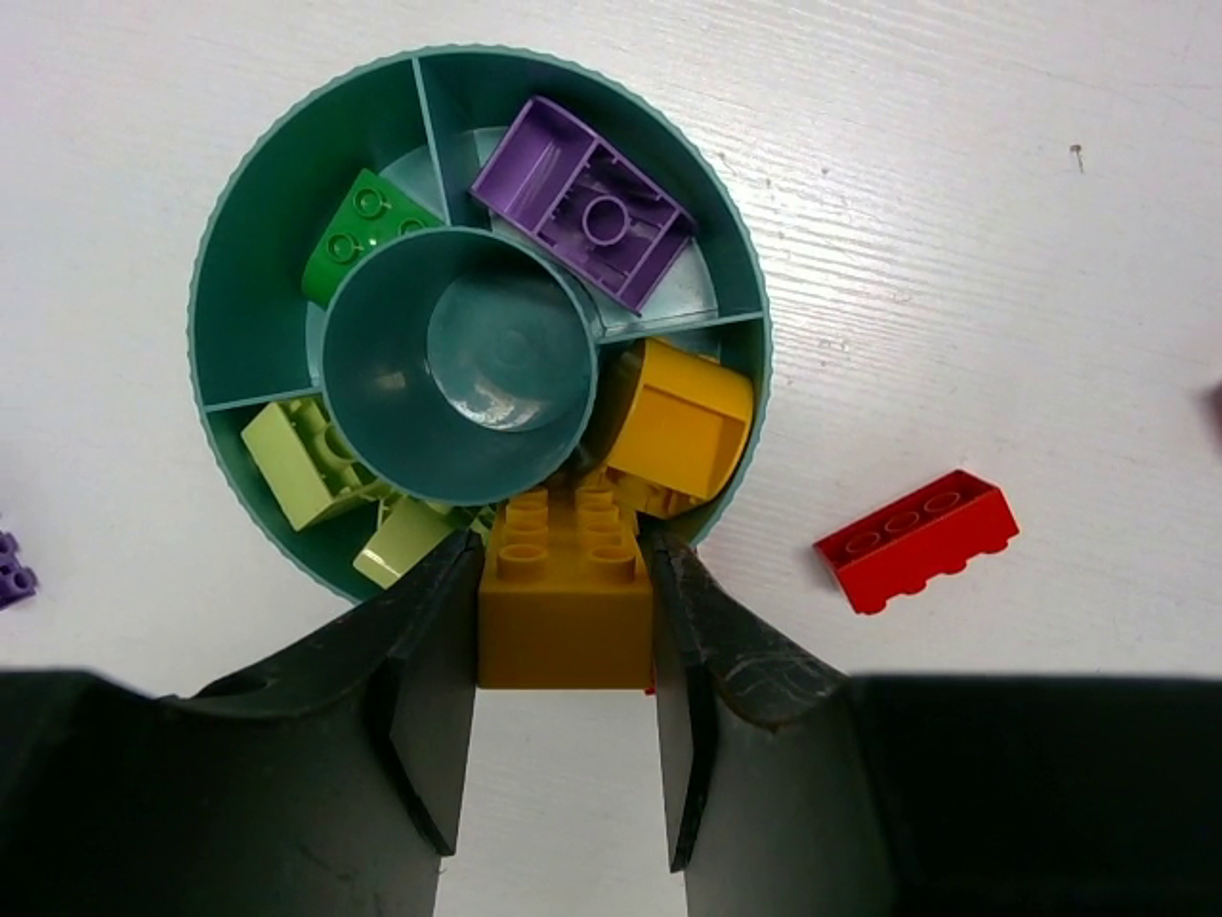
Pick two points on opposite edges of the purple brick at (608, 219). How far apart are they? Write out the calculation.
Real size ≈ 6.0 cm
Endpoints: (502, 140), (671, 265)
Size in pixels = sqrt((671 - 502)^2 + (265 - 140)^2) = 210 px
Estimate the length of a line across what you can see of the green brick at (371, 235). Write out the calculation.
Real size ≈ 4.5 cm
Endpoints: (320, 307), (402, 194)
Size in pixels = sqrt((402 - 320)^2 + (307 - 194)^2) = 140 px
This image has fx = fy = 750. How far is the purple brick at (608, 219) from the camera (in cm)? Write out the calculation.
Depth = focal length * real size / size in pixels = 750 * 6.0 / 210 = 21.4 cm
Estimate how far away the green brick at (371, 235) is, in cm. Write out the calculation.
Depth = focal length * real size / size in pixels = 750 * 4.5 / 140 = 24.1 cm
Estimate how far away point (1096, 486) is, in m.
0.29
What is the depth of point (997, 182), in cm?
26.6
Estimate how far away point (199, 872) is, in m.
0.05
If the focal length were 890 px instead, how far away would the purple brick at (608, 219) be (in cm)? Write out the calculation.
Depth = focal length * real size / size in pixels = 890 * 6.0 / 210 = 25.4 cm
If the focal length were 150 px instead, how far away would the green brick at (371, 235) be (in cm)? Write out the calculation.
Depth = focal length * real size / size in pixels = 150 * 4.5 / 140 = 4.8 cm
